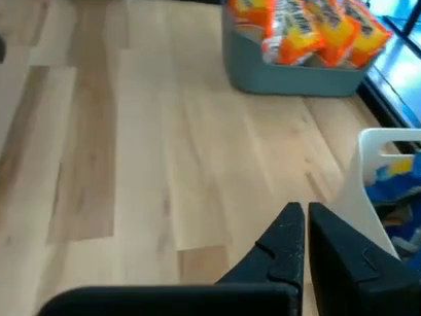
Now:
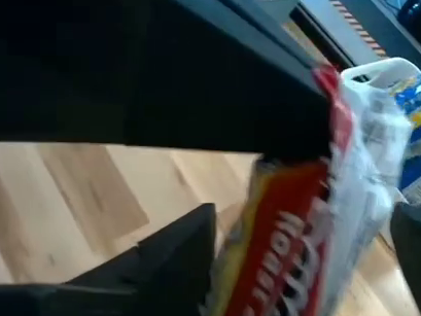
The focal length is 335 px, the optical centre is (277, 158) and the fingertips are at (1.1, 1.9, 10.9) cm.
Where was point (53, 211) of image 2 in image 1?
[39, 202]
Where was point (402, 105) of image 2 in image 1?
out of view
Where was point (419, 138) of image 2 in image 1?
out of view
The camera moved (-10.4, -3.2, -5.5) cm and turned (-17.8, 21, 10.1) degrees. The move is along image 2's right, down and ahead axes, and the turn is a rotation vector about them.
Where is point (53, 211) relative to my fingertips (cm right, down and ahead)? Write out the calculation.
Match in image 1: (39, 202)
Lens distortion: small
Corrected for the turn = (39, 202) rotated by (17.8, -21, -10.1) degrees = (-209, 166)
Shift in x = -209 − 53 = -262 px
Pixels from centre = -209 − 277 = -486 px
Depth = (focal length × move right − pixels from centre × move ahead) ÷ shift = (335 × (-10.4) − (-486) × (-5.5)) ÷ (-262) = (-3484 − 2673) ÷ (-262) = -6157 ÷ (-262) = 23.5 cm
Right of the camera ≈ -16.0 cm
Down from the camera ≈ 3.8 cm
From the fingertips = (right, down, depth) − fingertips = (-16.0, 3.8, 23.5) − (1.1, 1.9, 10.9) = (-17.1, 1.9, 12.6) cm
Between the fingers? no
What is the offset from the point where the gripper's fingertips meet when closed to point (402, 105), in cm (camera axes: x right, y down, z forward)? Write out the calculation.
Match in image 1: out of view, so can't triangulate
Depth by eye ≈ 29.4 cm
Right of the camera = (x − centre x) × depth ÷ focal length = (402 − 277) × 29.4 ÷ 335 = 11.0 cm
Down from the camera = (y − centre y) × depth ÷ focal length = (105 − 158) × 29.4 ÷ 335 = -4.7 cm
From the fingertips = (right, down, depth) − fingertips = (11.0, -4.7, 29.4) − (1.1, 1.9, 10.9) = (9.9, -6.6, 18.5) cm
Between the fingers? no
